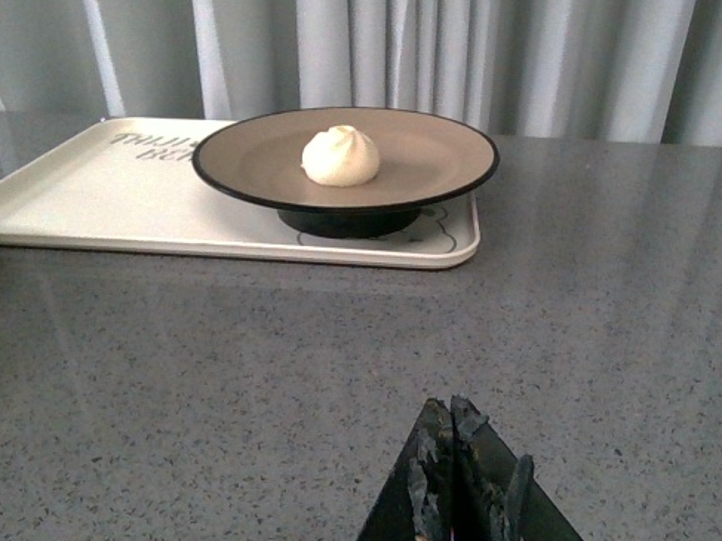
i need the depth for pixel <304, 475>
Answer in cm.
approximately 24.3cm

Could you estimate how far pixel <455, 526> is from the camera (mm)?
approximately 79mm

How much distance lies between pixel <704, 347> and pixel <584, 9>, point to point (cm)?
approximately 41.2cm

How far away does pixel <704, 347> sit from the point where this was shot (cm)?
approximately 31.8cm

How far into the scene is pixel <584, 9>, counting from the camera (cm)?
approximately 59.0cm

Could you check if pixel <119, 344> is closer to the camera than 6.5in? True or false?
false

